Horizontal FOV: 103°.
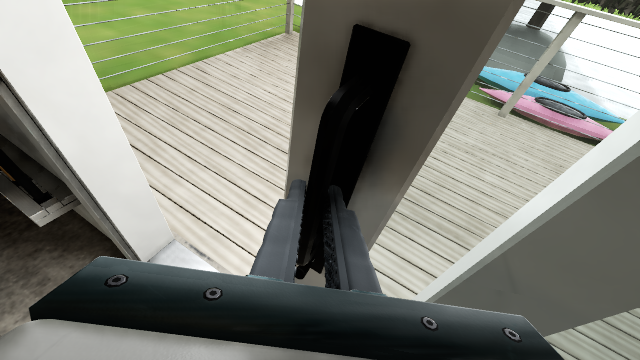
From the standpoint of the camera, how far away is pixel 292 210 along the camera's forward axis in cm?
14.5

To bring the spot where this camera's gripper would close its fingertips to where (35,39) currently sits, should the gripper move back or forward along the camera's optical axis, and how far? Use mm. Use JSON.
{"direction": "forward", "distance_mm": 302}

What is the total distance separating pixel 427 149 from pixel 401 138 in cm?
1.9

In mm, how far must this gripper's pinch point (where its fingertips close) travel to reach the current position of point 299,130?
59

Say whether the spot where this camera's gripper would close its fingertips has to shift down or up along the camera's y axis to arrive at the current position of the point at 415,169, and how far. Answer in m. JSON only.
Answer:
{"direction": "up", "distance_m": 0.021}

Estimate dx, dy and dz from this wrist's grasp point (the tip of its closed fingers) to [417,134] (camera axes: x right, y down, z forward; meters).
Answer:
(0.069, -0.043, -0.038)

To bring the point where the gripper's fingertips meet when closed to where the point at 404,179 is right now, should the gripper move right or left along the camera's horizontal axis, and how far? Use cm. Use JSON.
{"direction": "right", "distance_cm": 6.9}

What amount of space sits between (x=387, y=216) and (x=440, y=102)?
11.3 centimetres

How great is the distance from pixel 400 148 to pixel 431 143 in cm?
2.1

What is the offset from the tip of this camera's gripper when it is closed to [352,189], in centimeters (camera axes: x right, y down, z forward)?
(3.3, -0.5, 1.8)

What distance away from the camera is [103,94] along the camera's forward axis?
65.7 cm

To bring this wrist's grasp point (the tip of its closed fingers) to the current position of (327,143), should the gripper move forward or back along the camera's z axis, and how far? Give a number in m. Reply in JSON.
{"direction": "back", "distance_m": 0.063}

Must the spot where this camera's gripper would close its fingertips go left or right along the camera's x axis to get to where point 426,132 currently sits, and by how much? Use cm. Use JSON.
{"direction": "right", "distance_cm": 7.4}

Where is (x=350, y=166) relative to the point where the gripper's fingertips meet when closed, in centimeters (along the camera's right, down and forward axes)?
(3.0, -2.4, 0.3)

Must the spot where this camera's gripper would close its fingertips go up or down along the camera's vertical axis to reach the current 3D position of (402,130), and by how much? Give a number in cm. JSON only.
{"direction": "up", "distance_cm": 4.7}

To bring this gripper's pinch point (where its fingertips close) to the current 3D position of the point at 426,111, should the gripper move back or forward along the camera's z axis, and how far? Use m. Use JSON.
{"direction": "back", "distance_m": 0.049}

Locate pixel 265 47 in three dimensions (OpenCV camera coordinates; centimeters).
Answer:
(-62.1, -151.0, 292.0)

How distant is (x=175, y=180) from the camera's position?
143.8 cm

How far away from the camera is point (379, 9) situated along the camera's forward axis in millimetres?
140

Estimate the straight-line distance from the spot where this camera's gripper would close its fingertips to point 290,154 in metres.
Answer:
0.058
